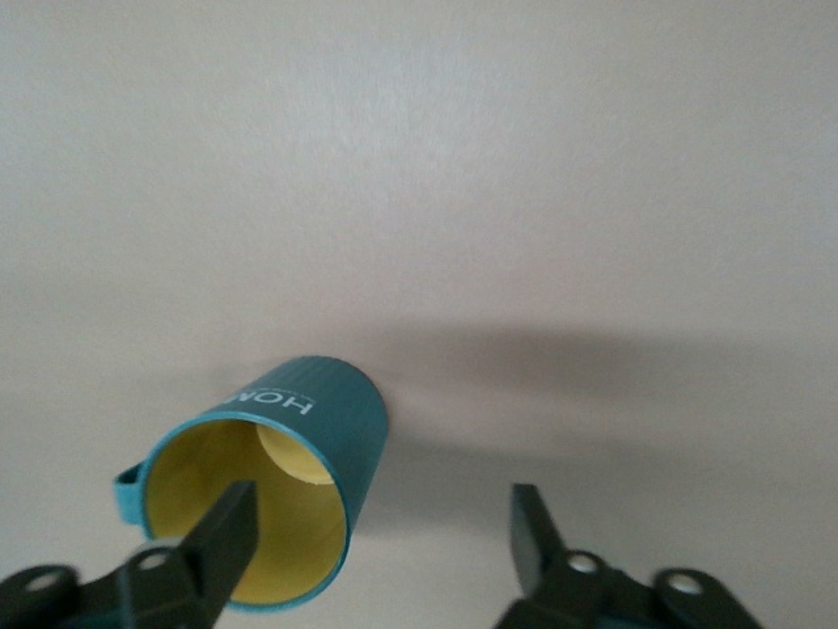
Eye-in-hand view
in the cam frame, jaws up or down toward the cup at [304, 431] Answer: up
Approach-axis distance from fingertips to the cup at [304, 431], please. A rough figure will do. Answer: 2 centimetres
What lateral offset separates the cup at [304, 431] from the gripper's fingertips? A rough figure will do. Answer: 3 centimetres left
